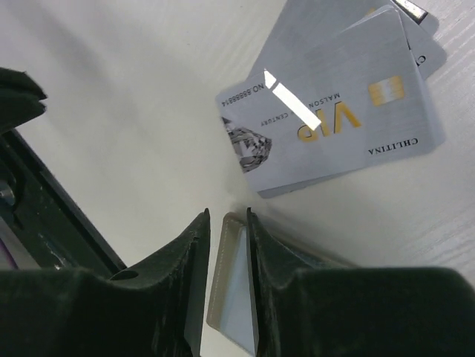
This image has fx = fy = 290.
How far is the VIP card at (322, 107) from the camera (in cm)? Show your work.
True size ≈ 8.6 cm
Edges: (232, 139), (418, 75)
Size in the image = √((418 − 232)² + (139 − 75)²) = 197 px
Distance = focal length × true size / size in the image = 290 × 8.6 / 197 = 12.7 cm
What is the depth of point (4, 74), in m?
0.129
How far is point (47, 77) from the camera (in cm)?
22.2
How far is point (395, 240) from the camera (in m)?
0.129
